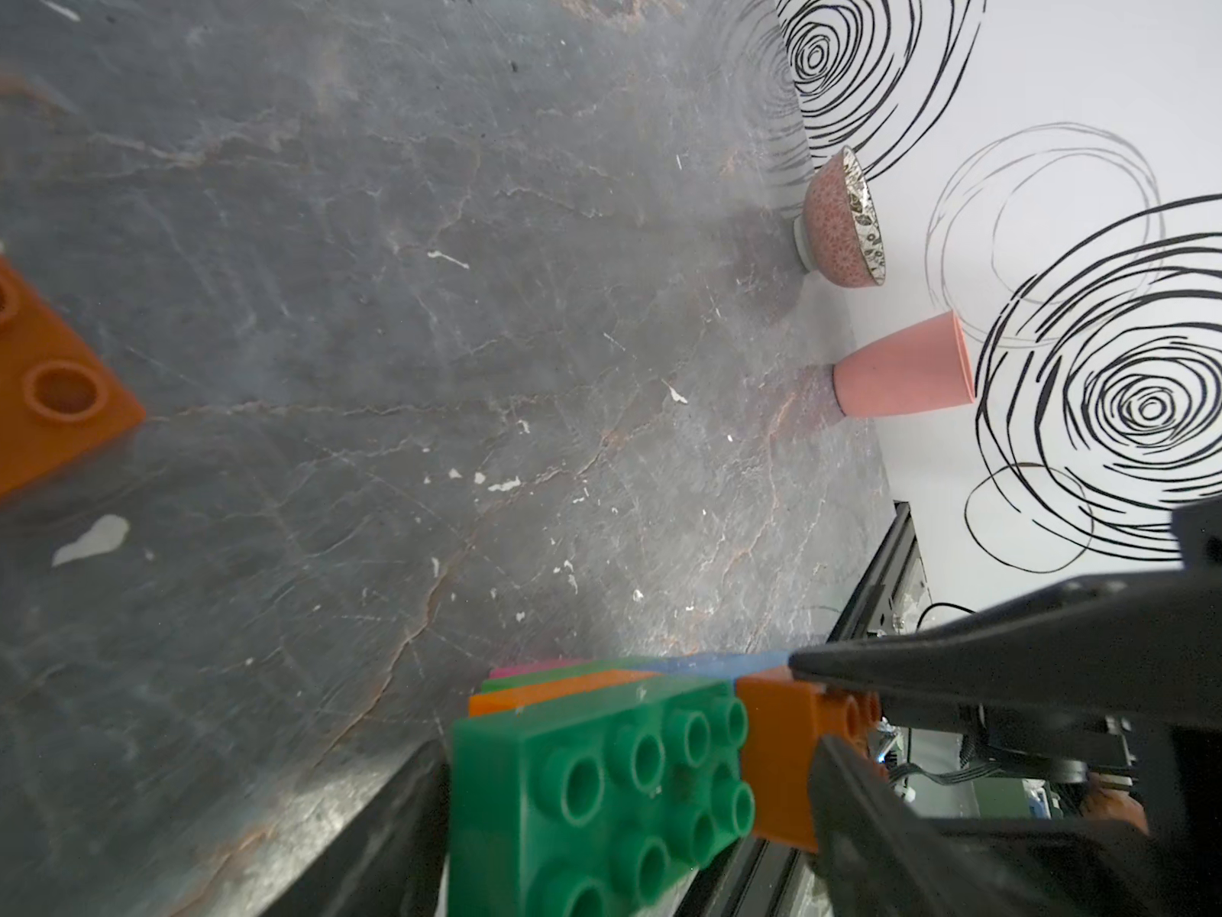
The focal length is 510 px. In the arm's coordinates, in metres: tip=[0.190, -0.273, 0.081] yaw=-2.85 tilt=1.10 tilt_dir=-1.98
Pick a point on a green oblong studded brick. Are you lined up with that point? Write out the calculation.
Green oblong studded brick: pixel (599, 793)
Where the gripper would land if it went straight down: (628, 754)
Gap right in the image ≈ -0.014 m
Gap up in the image ≈ -0.002 m
Image right, in the arm's axes = (cos(yaw), sin(yaw)) = (cos(-2.85), sin(-2.85)) = (-0.958, -0.287)
Image up, in the arm's axes = (-sin(yaw), cos(yaw)) = (0.287, -0.958)
Move = gap right × image right + gap up × image up = -0.014 × (-0.958, -0.287) + (-0.002) × (0.287, -0.958) = (0.013, 0.006) m
Goal = tip + move = (0.190, -0.273) + (0.013, 0.006) = (0.203, -0.267) m
Length of the move = √(0.013² + 0.006²) = 0.014 m
Lined up (within 0.02 m)? 0.014 < 0.02, so yes
